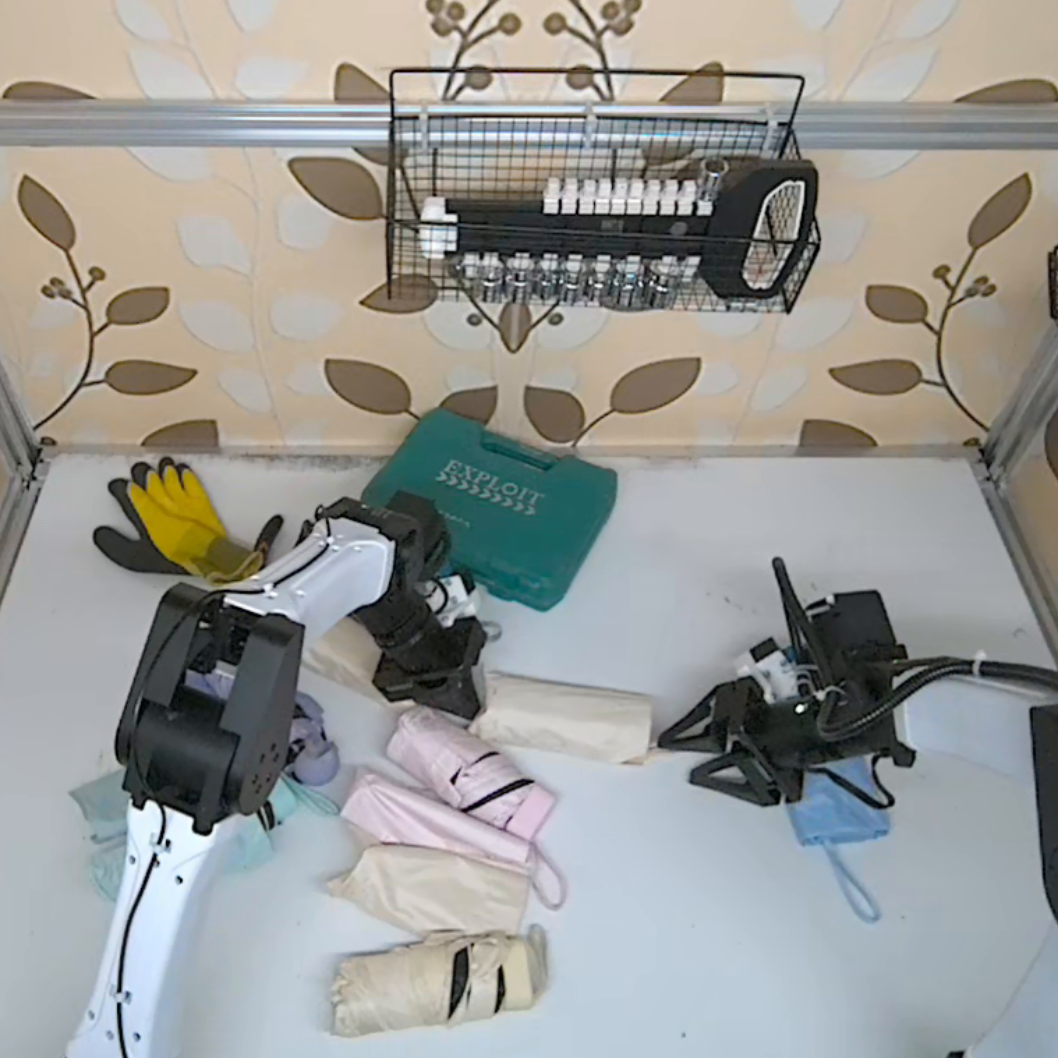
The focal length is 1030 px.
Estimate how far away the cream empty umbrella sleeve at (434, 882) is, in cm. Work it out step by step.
Actual span ≈ 15.7 cm
Opposite edges: (346, 863), (522, 901)
Span in pixels = √((522 − 346)² + (901 − 863)²) = 180 px
Depth = focal length × actual span / span in pixels = 1030 × 15.7 / 180 = 89.8 cm
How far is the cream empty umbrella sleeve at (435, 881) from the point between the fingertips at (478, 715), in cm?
18.0
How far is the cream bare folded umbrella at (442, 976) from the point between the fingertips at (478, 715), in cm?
26.8
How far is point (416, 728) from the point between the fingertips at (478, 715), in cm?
8.6
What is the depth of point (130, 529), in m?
1.137
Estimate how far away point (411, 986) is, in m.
0.803
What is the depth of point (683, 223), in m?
0.857
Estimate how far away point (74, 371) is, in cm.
118.7
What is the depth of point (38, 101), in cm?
93.6
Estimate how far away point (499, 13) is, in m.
0.873
